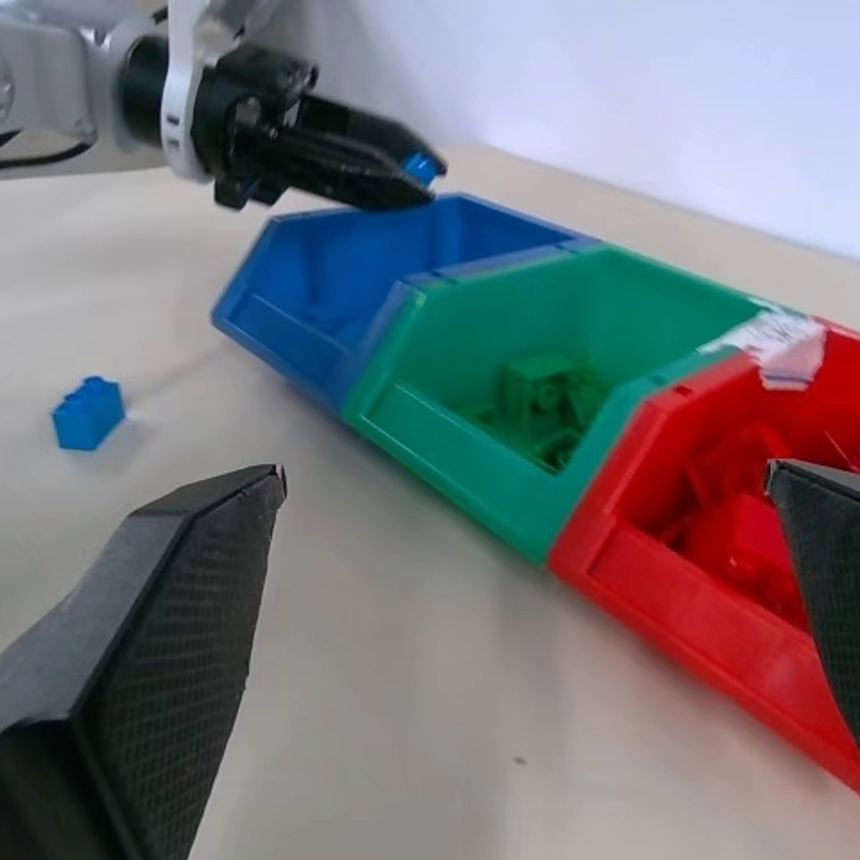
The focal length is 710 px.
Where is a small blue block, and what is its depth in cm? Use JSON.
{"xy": [88, 412], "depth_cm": 30.2}
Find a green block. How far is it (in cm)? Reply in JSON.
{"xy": [507, 377], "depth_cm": 34.4}
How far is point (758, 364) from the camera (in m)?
0.272
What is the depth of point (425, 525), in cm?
28.1
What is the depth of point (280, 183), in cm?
33.7
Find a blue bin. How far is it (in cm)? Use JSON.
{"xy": [319, 287], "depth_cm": 39.4}
